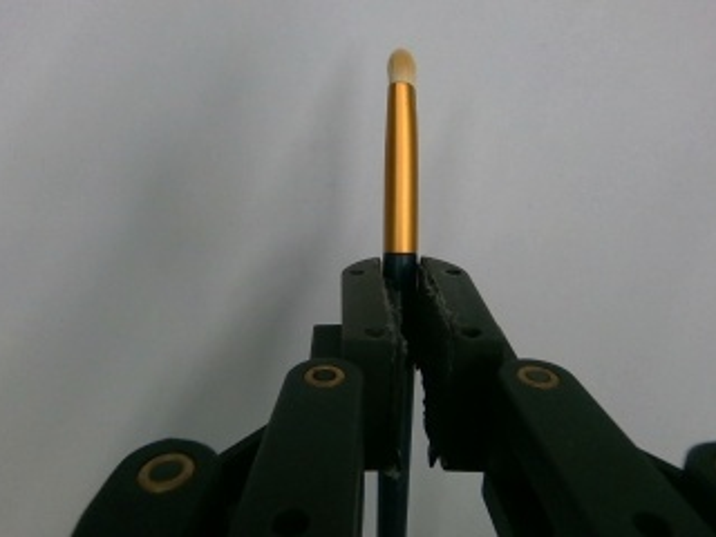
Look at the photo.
> Does the gap between the lens and the point at (x=531, y=426) exceed 10cm? Return a boolean.
false
> Who is nearer to the camera, the point at (x=249, y=495) or the thin makeup brush @ (x=399, y=157)?
point at (x=249, y=495)
> What's the camera depth reading for the point at (x=473, y=240)? Give it in cm. A rough figure will do.
15
> How far off is the thin makeup brush @ (x=399, y=157) from the point at (x=531, y=426)? Give it in cm. A rough figure will do.
6
> what is distance of the point at (x=135, y=121) to the camera
Give it in cm. A rough figure will do.
15
> Is the point at (x=544, y=372) less than 10cm out from the lens? Return a boolean.
true
